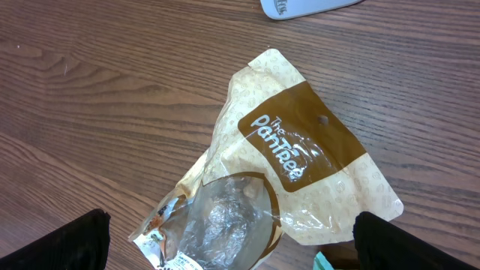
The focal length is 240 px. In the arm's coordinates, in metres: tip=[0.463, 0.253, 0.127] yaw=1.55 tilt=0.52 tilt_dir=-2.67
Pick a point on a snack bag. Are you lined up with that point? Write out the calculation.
Snack bag: pixel (286, 177)
Spot straight below the gripper: (269, 185)
Gap right in the picture ≈ 0.012 m
Gap up in the picture ≈ 0.006 m
Picture right, in the arm's axes = (cos(yaw), sin(yaw)) = (cos(1.55), sin(1.55)) = (0.021, 1.000)
Picture up, in the arm's axes = (-sin(yaw), cos(yaw)) = (-1.000, 0.021)
Move = gap right * picture right + gap up * picture up = 0.012 * (0.021, 1.000) + 0.006 * (-1.000, 0.021) = (-0.006, 0.012) m
New position = tip + move = (0.463, 0.253) + (-0.006, 0.012) = (0.457, 0.265) m
Distance to move = sqrt((-0.006)^2 + 0.012^2) = 0.013 m
Lined up (within 0.02 m)? 0.013 < 0.02, so yes
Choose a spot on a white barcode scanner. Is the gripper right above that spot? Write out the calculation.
White barcode scanner: pixel (286, 12)
Spot straight below the gripper: (269, 185)
Gap right in the picture ≈ 0.009 m
Gap up in the picture ≈ 0.143 m
Picture right, in the arm's axes = (cos(yaw), sin(yaw)) = (cos(1.55), sin(1.55)) = (0.021, 1.000)
Picture up, in the arm's axes = (-sin(yaw), cos(yaw)) = (-1.000, 0.021)
Move = gap right * picture right + gap up * picture up = 0.009 * (0.021, 1.000) + 0.143 * (-1.000, 0.021) = (-0.143, 0.012) m
New position = tip + move = (0.463, 0.253) + (-0.143, 0.012) = (0.320, 0.265) m
Distance to move = sqrt((-0.143)^2 + 0.012^2) = 0.144 m
Lined up (within 0.02 m)? 0.144 >= 0.02, so no
